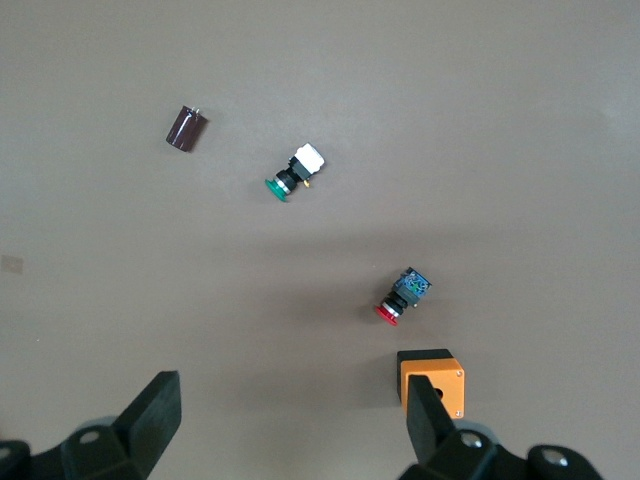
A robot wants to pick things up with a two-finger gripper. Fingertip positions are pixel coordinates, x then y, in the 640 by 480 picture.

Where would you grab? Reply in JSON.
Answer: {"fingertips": [[385, 283], [417, 306]]}

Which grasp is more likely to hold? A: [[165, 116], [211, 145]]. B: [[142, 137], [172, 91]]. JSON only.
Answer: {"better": "A", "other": "misses"}

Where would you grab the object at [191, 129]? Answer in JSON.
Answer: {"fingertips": [[171, 119], [205, 140]]}

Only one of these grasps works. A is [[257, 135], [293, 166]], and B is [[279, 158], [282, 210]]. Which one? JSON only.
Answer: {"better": "B", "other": "finger_hits_object"}

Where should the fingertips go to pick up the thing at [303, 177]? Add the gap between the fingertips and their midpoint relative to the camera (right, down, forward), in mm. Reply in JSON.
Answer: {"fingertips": [[282, 157], [313, 192]], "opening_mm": 62, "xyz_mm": [-32, -89, 514]}

